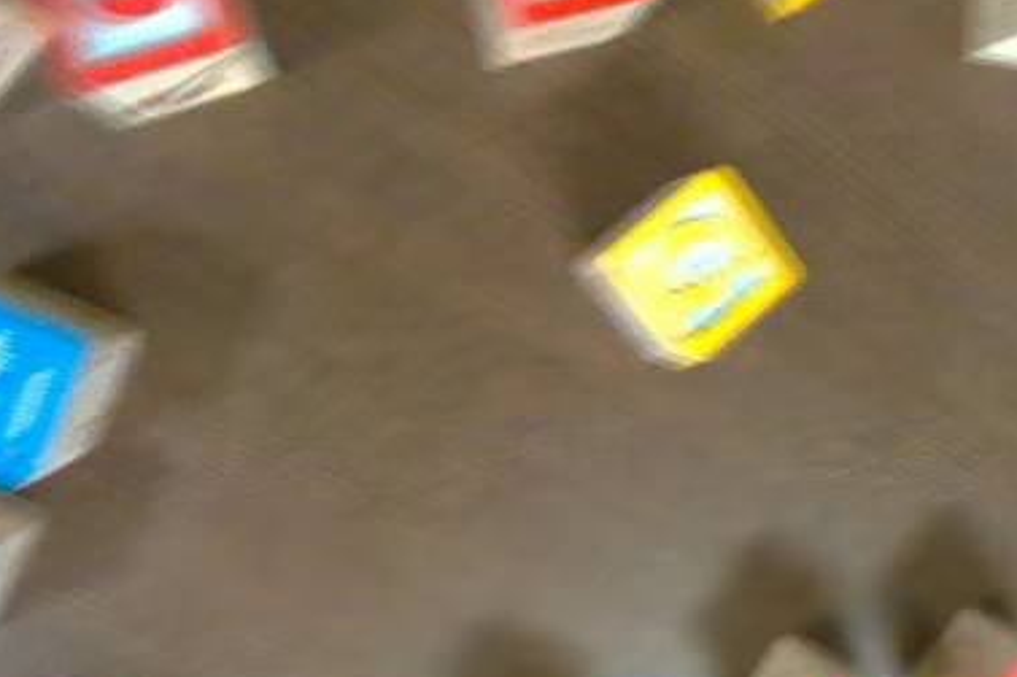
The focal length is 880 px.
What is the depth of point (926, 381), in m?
0.24
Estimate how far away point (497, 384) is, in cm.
20.8
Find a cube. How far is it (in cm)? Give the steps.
Position in the image: (691, 268)
Edges: (642, 205), (744, 330)
Span in the image = √((744 - 642)² + (330 - 205)²) = 161 px
Actual span ≈ 3.4 cm
Depth = focal length × actual span / span in the image = 880 × 3.4 / 161 = 18.6 cm
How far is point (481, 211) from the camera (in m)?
0.20
